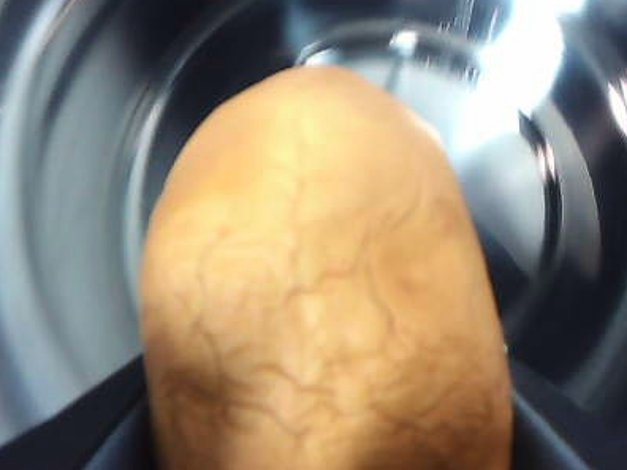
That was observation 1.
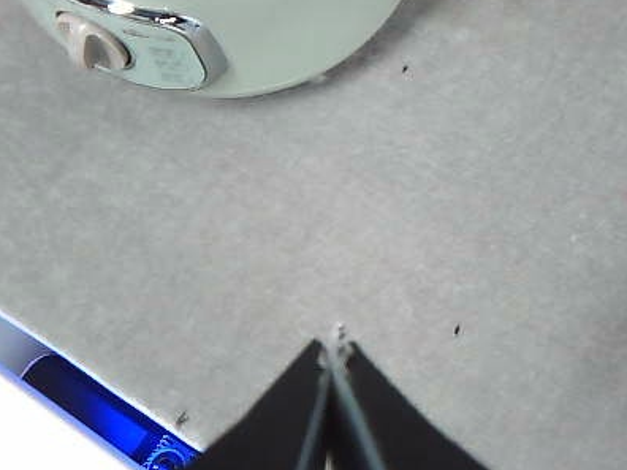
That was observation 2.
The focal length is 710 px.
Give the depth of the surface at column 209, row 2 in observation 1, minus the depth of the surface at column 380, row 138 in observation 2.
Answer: -0.167 metres.
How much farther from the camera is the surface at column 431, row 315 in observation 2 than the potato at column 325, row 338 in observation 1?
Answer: 0.329 metres.
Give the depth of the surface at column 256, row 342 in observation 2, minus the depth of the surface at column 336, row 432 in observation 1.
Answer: 0.334 metres.
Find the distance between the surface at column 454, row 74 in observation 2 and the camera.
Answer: 0.446 metres.
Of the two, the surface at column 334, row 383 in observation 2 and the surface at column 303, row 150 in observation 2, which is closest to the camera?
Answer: The surface at column 334, row 383 in observation 2.
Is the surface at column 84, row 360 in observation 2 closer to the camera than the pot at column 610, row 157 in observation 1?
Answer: Nope.
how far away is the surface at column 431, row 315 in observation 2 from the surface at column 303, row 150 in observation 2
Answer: 0.127 metres.
